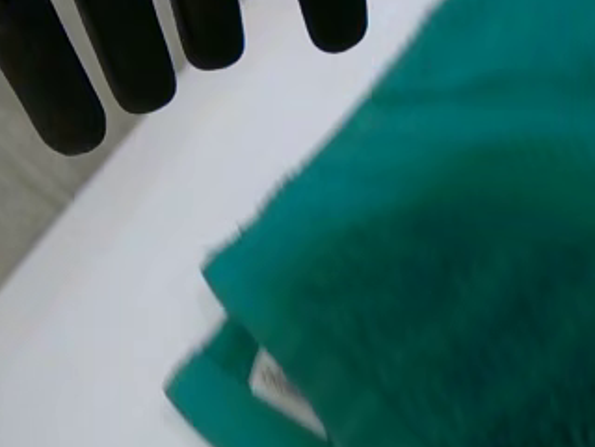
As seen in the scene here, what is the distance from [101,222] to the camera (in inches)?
19.20

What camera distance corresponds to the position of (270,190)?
32.3 centimetres

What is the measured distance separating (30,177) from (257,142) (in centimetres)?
28.4

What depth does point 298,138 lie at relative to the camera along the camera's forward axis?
33.9cm

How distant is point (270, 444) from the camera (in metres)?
0.21

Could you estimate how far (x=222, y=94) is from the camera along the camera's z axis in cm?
48.7

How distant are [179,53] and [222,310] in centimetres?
41.3

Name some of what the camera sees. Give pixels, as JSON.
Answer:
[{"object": "small white label", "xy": [283, 397]}]

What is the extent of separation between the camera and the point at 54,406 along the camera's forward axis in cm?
33.2

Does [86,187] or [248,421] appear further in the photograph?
[86,187]

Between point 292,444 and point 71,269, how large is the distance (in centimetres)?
30.2

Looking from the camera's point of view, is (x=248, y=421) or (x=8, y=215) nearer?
(x=248, y=421)

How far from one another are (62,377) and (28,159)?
0.28 m

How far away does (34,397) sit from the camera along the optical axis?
35.6 centimetres

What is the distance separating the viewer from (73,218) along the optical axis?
555mm

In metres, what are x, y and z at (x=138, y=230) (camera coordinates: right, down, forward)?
(-0.090, 0.004, 0.417)

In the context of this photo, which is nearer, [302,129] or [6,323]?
[302,129]

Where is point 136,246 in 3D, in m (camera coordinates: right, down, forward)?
(-0.087, 0.013, 0.400)
